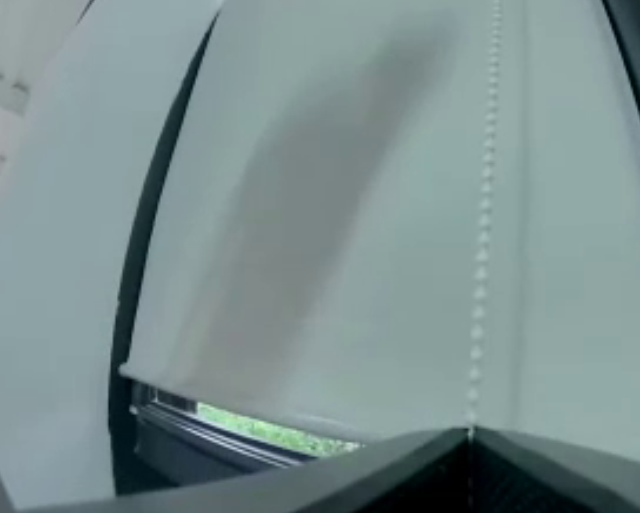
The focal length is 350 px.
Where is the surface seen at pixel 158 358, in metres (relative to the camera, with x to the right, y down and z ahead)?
(-0.252, 0.150, 0.562)

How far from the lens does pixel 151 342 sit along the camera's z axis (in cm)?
59.1

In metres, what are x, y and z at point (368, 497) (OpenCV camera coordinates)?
(0.007, 0.052, 0.069)

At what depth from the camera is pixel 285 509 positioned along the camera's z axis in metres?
0.066

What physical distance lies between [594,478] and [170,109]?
2.732 feet

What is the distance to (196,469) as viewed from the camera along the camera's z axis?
0.450m

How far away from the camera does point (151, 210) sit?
0.674m

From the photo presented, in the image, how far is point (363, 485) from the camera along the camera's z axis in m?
0.074

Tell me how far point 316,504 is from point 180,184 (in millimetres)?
617

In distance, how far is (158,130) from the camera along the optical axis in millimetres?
705

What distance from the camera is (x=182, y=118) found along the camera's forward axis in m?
0.734

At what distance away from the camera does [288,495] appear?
0.234ft

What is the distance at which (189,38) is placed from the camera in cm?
75.1

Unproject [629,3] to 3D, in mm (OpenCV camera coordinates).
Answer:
(199, -191, 155)
